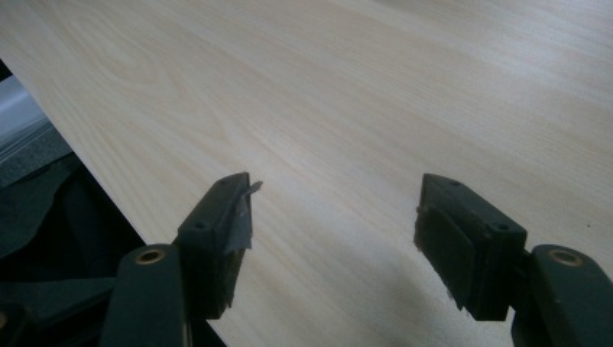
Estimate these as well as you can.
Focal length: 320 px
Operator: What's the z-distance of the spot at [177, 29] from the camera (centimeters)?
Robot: about 23.3cm
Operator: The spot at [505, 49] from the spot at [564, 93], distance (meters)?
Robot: about 0.040m
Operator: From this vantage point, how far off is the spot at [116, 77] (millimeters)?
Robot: about 213mm
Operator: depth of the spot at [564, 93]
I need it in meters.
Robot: about 0.160m
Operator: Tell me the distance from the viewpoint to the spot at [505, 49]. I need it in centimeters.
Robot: about 18.0cm
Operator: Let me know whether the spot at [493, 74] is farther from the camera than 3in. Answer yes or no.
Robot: yes
